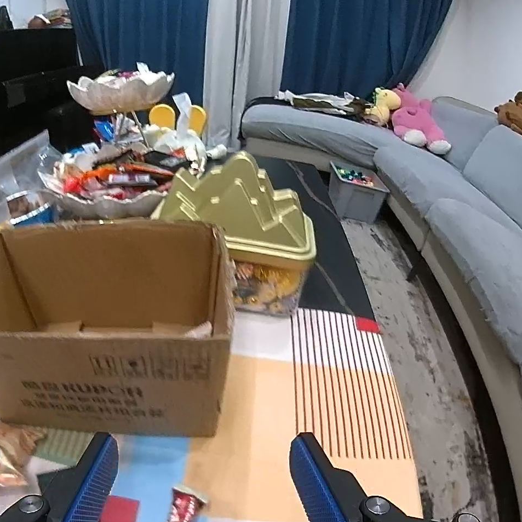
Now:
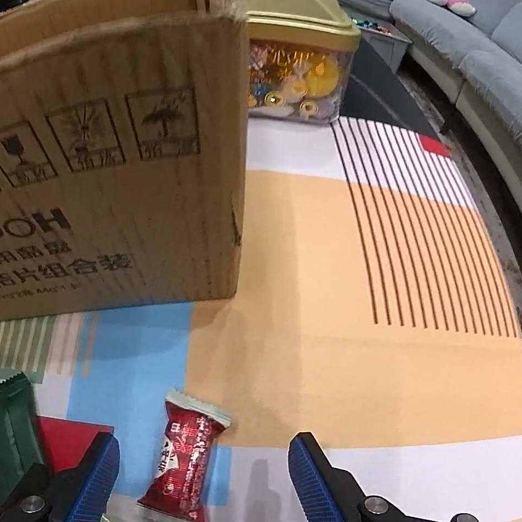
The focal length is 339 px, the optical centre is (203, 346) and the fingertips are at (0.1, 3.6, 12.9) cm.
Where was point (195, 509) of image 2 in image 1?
out of view
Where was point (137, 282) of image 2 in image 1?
[164, 424]
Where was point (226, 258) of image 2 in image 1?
[211, 418]
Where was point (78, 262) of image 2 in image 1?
[137, 410]
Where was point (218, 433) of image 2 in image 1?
[201, 507]
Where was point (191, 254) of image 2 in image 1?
[194, 415]
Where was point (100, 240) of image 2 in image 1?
[153, 403]
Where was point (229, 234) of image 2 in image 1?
[215, 408]
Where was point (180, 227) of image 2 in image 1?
[192, 404]
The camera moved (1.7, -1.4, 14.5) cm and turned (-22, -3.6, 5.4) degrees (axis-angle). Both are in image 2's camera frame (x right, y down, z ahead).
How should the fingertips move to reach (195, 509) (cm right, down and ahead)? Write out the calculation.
Match in image 1: out of view, so can't triangulate
Depth ≈ 14.2 cm
Right of the camera ≈ -0.4 cm
Down from the camera ≈ 7.5 cm
Offset = (right, down, depth) - fingertips = (-0.4, 7.5, 14.2) - (0.1, 3.6, 12.9) = (-0.5, 3.9, 1.3) cm
Between the fingers? no
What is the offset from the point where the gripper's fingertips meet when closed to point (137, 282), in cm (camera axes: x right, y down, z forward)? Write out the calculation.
Match in image 1: (164, 424)
Lens distortion: small
With the camera's turn undone = (164, 424) rotated by (22, 3.6, -5.4) degrees = (187, 294)
Disparity in x = 187 - 137 = 50 px
Pixels from centre = 187 - 203 = -16 px
Depth = (focal length · move right - pixels from centre · move ahead) / disparity = (339 · 1.7 - (-16) · 14.5) / 50 = (576.3 - (-232)) / 50 = 808.3 / 50 = 16.2 cm
Right of the camera = (x - centre x) · depth / focal length = (137 - 203) · 16.2 / 339 = -3.2 cm
Down from the camera = (y - centre y) · depth / focal length = (282 - 346) · 16.2 / 339 = -3.1 cm
Offset = (right, down, depth) - fingertips = (-3.2, -3.1, 16.2) - (0.1, 3.6, 12.9) = (-3.3, -6.7, 3.3) cm
Between the fingers? no
